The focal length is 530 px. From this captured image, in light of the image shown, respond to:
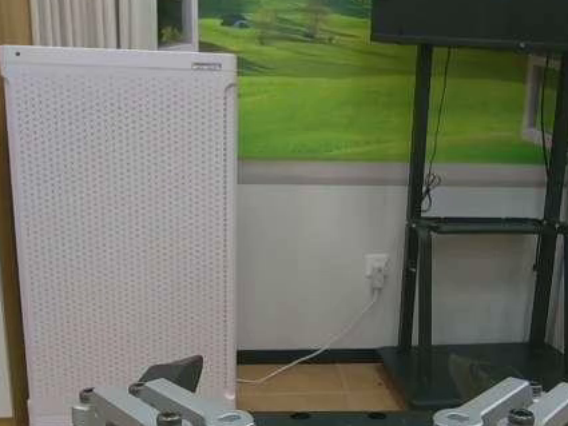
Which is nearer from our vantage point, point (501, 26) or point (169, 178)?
point (169, 178)

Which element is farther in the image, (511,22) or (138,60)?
(511,22)

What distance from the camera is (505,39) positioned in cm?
159.9

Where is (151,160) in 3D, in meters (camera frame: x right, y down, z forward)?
(-0.325, -0.127, 1.318)

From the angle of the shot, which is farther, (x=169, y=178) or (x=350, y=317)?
(x=350, y=317)

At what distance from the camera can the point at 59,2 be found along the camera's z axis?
160.0 centimetres

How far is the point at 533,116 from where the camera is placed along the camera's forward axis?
188.4 cm

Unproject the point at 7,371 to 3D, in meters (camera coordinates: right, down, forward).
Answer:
(-0.744, 0.429, 1.405)

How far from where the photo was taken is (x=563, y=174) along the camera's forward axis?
1.806m

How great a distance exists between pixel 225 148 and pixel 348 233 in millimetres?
732

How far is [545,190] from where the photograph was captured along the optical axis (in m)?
1.851

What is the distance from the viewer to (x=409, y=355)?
1841mm

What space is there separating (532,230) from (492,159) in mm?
353

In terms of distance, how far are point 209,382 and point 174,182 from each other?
0.551 meters

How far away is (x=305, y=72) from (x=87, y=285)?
0.995m

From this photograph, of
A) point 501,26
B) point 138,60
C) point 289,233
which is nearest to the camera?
point 138,60

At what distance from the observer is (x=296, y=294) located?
1.940 m

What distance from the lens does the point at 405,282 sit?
1813 millimetres

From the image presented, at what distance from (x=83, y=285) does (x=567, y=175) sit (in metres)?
1.695

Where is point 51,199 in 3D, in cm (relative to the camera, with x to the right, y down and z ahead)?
(-57.4, -3.2, 131.7)

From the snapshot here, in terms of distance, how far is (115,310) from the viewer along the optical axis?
1369mm

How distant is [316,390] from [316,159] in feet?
2.639

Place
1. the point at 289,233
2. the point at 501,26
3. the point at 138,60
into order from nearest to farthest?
the point at 138,60, the point at 501,26, the point at 289,233
